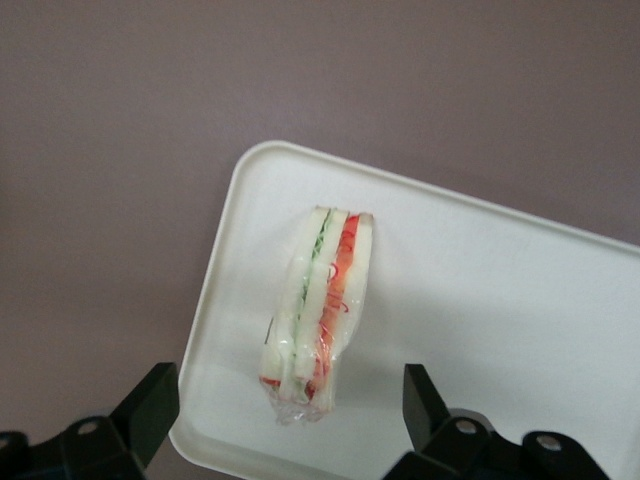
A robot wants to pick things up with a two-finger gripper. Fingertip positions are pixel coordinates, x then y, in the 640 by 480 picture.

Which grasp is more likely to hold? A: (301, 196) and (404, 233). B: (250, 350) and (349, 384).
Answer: B

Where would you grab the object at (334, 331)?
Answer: [[248, 306], [372, 355]]

